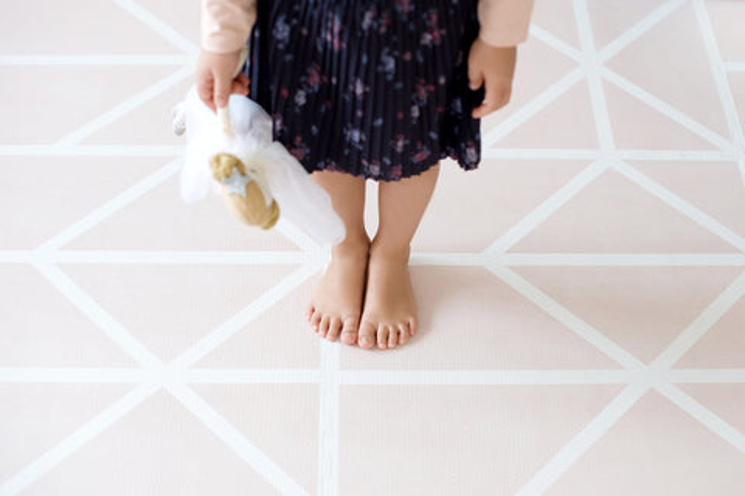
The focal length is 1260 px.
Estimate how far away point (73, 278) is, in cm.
174.4
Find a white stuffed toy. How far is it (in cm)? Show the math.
Position in the image: (250, 169)
Edge pixels: (174, 109), (340, 241)
Size in the image = √((340 - 174)² + (241 - 109)²) = 212 px
Real size ≈ 24.0 cm
Distance from the camera = focal length × real size / size in the image = 1260 × 24.0 / 212 = 142.6 cm
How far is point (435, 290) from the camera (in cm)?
175.4
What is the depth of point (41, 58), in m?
1.98
